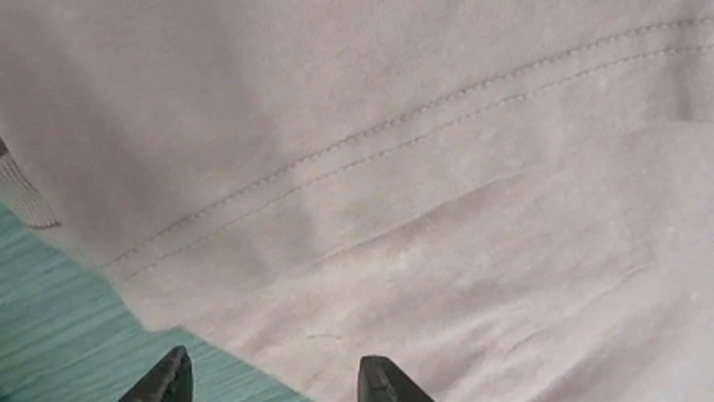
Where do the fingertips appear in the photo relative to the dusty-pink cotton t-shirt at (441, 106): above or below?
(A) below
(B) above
A
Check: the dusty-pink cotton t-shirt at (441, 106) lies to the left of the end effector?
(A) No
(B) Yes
A
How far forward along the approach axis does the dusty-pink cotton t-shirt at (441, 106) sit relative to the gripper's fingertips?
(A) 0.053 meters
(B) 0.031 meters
A
